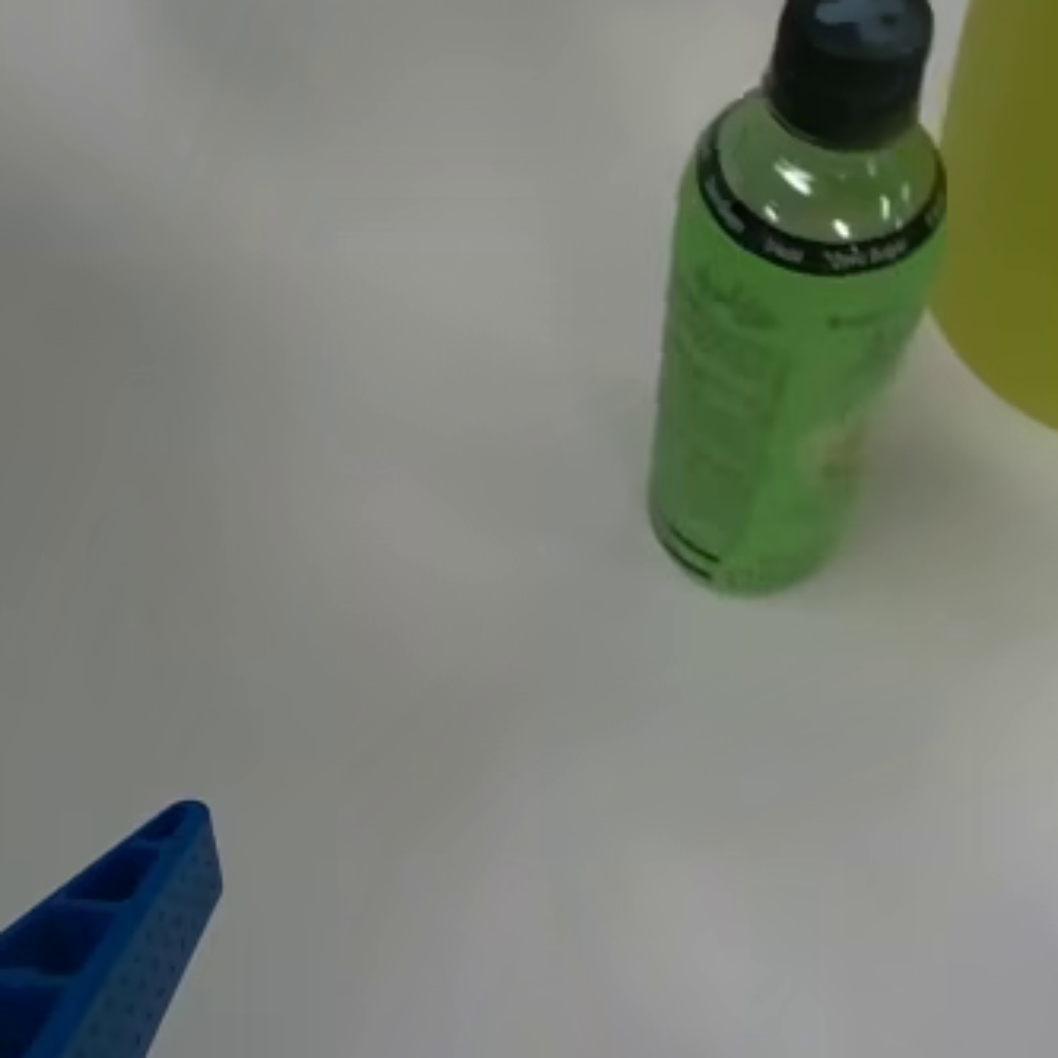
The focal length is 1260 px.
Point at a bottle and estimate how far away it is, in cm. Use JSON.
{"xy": [805, 239], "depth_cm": 26.2}
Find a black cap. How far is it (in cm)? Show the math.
Location: (849, 55)
Endpoints: (778, 40), (924, 71)
Span in the image = √((924 - 778)² + (71 - 40)²) = 149 px
Real span ≈ 2.9 cm
Depth = focal length × real span / span in the image = 1260 × 2.9 / 149 = 24.5 cm
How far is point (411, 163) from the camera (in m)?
0.48
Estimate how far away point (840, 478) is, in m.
0.34
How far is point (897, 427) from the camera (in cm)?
43.9
